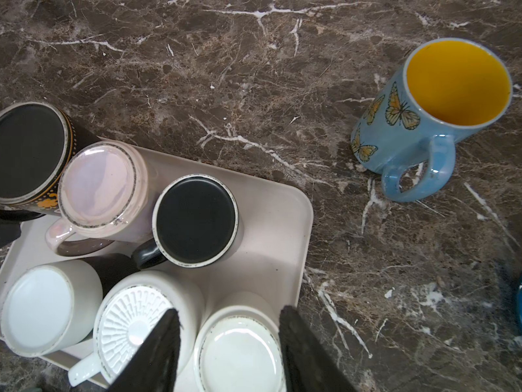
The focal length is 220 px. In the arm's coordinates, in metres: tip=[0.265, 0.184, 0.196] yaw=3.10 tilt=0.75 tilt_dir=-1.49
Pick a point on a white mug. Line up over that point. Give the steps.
White mug: at (107, 185)
Where the gripper would land: (245, 281)
Offset right in the picture ≈ -0.112 m
Offset up in the picture ≈ 0.081 m
Picture right, in the arm's axes = (cos(yaw), sin(yaw)) = (cos(3.10), sin(3.10)) = (-0.999, 0.042)
Picture up, in the arm's axes = (-sin(yaw), cos(yaw)) = (-0.042, -0.999)
Move = offset right * picture right + offset up * picture up = -0.112 * (-0.999, 0.042) + 0.081 * (-0.042, -0.999) = (0.108, -0.086) m
New position = tip + move = (0.265, 0.184) + (0.108, -0.086) = (0.373, 0.098) m
Distance to move = sqrt(0.108^2 + (-0.086)^2) = 0.138 m
Lined up already (within 0.02 m)? 0.138 >= 0.02, so no
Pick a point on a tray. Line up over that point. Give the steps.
Tray: at (264, 268)
Where the gripper would land: (245, 281)
Offset right in the picture ≈ 0.023 m
Offset up in the picture ≈ 0.015 m
Picture right, in the arm's axes = (cos(yaw), sin(yaw)) = (cos(3.10), sin(3.10)) = (-0.999, 0.042)
Picture up, in the arm's axes = (-sin(yaw), cos(yaw)) = (-0.042, -0.999)
Move = offset right * picture right + offset up * picture up = 0.023 * (-0.999, 0.042) + 0.015 * (-0.042, -0.999) = (-0.024, -0.014) m
New position = tip + move = (0.265, 0.184) + (-0.024, -0.014) = (0.241, 0.170) m
Distance to move = sqrt((-0.024)^2 + (-0.014)^2) = 0.028 m
Lined up already (within 0.02 m)? 0.028 >= 0.02, so no
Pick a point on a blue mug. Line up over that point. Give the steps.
Blue mug: at (447, 94)
Where the gripper would land: (245, 281)
Offset right in the picture ≈ 0.217 m
Offset up in the picture ≈ 0.179 m
Picture right, in the arm's axes = (cos(yaw), sin(yaw)) = (cos(3.10), sin(3.10)) = (-0.999, 0.042)
Picture up, in the arm's axes = (-sin(yaw), cos(yaw)) = (-0.042, -0.999)
Move = offset right * picture right + offset up * picture up = 0.217 * (-0.999, 0.042) + 0.179 * (-0.042, -0.999) = (-0.224, -0.170) m
New position = tip + move = (0.265, 0.184) + (-0.224, -0.170) = (0.041, 0.014) m
Distance to move = sqrt((-0.224)^2 + (-0.170)^2) = 0.281 m
Lined up already (within 0.02 m)? 0.281 >= 0.02, so no
